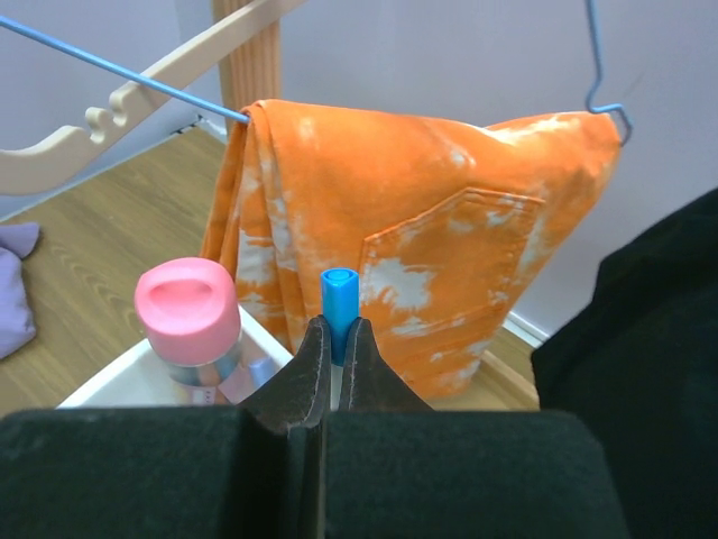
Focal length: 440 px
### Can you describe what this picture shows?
A dark gripper is at a blue-topped, pen-like object near a pink-capped container, with an orange and white garment hanging behind them above a wood-look floor.

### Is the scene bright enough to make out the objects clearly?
Yes, it is well lit

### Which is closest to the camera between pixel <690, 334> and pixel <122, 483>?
Pixel <122, 483>.

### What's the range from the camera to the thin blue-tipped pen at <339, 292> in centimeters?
13.2 cm.

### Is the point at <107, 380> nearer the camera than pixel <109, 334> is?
Yes.

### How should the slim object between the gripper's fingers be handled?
Hold it gently but firmly so that it doesn't slip or get crushed.

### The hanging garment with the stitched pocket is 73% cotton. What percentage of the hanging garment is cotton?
73%

